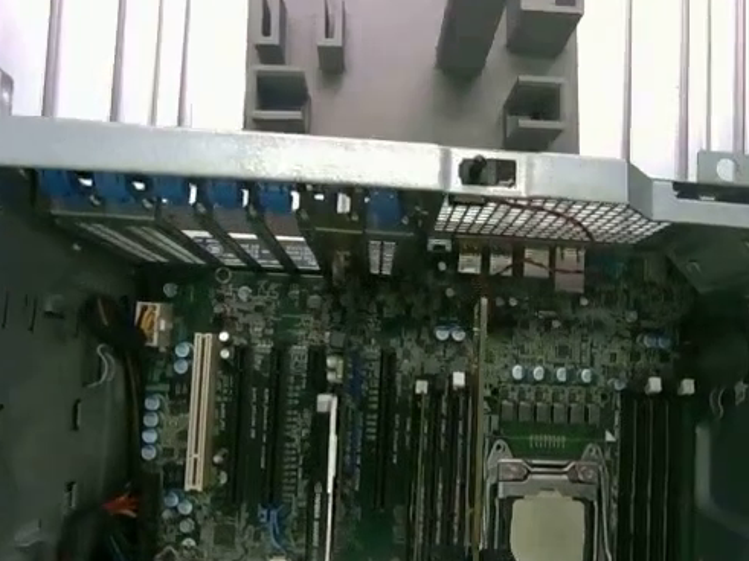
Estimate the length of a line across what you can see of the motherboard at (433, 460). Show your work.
Real size ≈ 26.9 cm
Endpoints: (146, 480), (616, 448)
Size in pixels = √((616 - 146)² + (480 - 448)²) = 471 px
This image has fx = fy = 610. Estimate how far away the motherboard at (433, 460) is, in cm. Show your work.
Depth = focal length × real size / size in pixels = 610 × 26.9 / 471 = 34.8 cm
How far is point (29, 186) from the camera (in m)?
0.231
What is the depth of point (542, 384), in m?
0.358
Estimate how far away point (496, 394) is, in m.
0.356
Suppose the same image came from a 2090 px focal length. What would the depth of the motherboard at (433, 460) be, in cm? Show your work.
Depth = focal length × real size / size in pixels = 2090 × 26.9 / 471 = 119.4 cm
